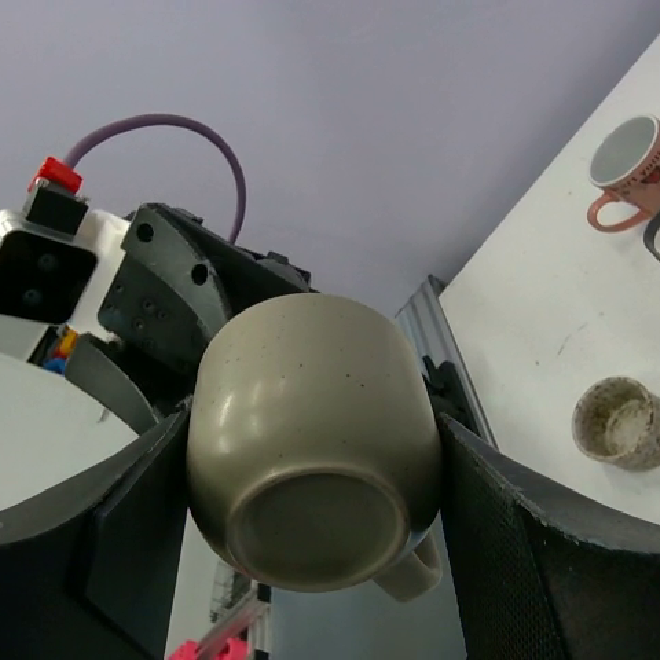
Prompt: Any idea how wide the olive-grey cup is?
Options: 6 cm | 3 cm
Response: 6 cm

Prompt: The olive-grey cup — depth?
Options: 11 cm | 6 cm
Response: 11 cm

